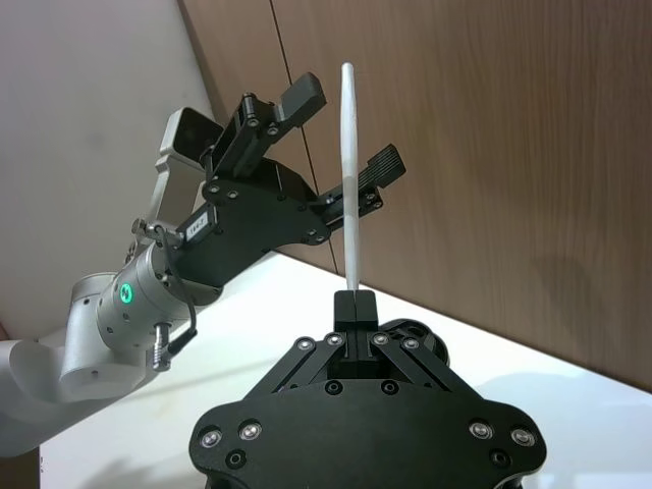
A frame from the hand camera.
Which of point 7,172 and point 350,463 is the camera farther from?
Point 7,172 is the farther one.
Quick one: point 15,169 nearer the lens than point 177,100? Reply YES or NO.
YES
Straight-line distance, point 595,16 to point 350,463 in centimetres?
I'd say 35.5cm.
